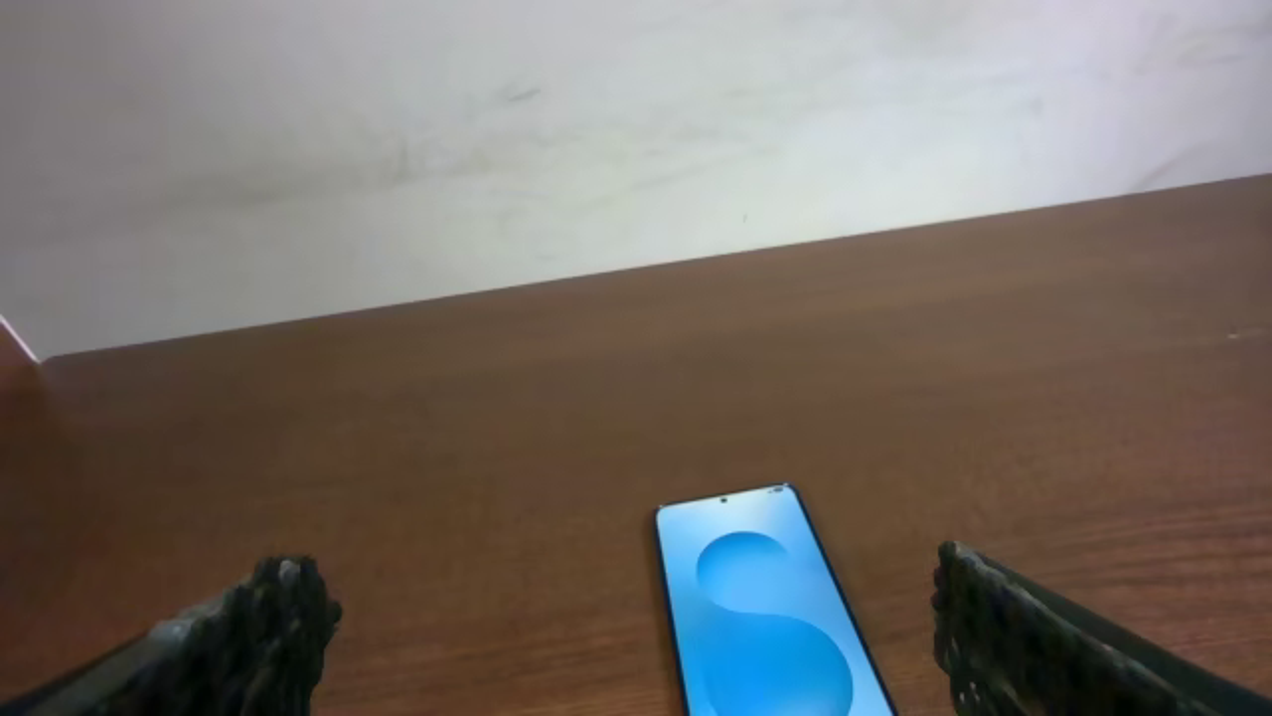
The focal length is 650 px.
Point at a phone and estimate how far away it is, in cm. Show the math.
Pixel: (776, 659)
Opposite edges: (671, 628), (842, 598)
Size in the image = sqrt((842 - 671)^2 + (628 - 598)^2) = 174 px
Real size: about 7.3 cm
Distance from the camera = focal length * real size / size in the image = 650 * 7.3 / 174 = 27.3 cm
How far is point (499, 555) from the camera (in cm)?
33.0
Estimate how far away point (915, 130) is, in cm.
57.2
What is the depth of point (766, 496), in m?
0.327
